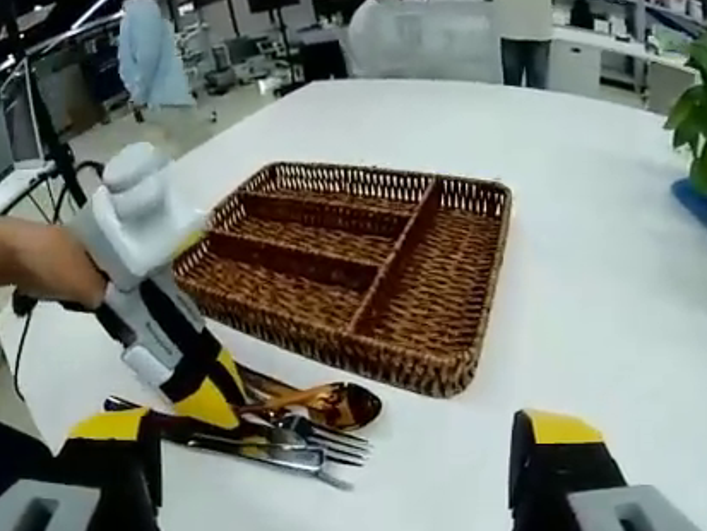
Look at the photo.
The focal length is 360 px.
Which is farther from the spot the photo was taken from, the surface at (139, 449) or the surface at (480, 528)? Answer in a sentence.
The surface at (480, 528) is further.

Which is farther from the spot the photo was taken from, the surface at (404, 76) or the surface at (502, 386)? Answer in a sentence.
The surface at (404, 76) is further.

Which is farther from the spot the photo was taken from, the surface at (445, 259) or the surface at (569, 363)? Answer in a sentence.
The surface at (445, 259) is further.

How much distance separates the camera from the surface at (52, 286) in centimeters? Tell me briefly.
Around 17.1cm.

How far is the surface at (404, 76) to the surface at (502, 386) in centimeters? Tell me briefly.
Straight line: 105.1cm.

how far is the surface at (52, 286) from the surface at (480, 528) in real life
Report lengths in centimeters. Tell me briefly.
approx 32.4cm

